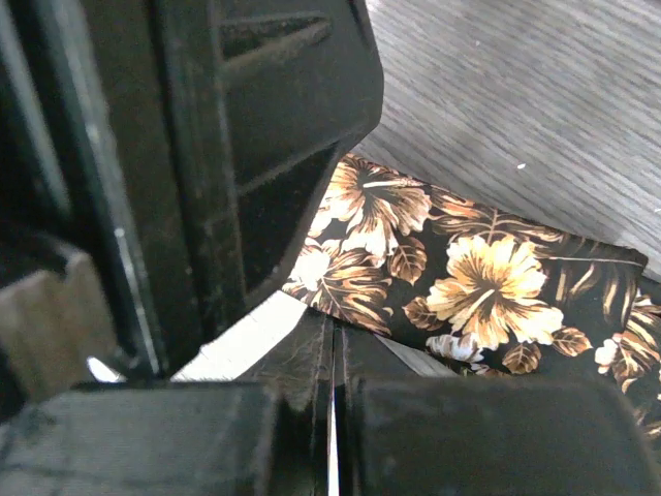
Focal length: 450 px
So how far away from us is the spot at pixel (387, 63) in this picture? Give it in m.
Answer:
~0.137 meters.
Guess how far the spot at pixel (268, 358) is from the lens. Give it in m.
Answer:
~0.092 meters.
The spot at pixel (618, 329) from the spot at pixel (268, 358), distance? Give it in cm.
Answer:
~7.5 centimeters.
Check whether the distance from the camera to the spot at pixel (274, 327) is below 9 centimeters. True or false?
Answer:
False.
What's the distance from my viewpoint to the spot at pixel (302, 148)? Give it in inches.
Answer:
~3.0 inches.
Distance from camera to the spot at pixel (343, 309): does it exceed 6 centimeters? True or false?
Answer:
True.
